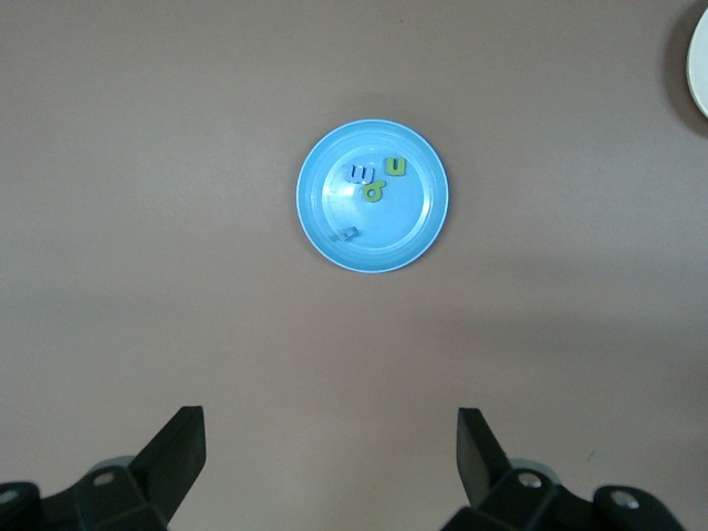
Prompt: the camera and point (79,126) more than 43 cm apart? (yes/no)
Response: yes

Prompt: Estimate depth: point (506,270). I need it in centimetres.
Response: 58.5 cm.

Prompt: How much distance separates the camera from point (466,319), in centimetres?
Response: 59.8 cm from the camera.

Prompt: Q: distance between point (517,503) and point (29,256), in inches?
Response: Best guess: 29.7 in.

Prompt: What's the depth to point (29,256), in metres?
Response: Roughly 0.632 m.

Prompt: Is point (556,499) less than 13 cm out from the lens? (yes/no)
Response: yes

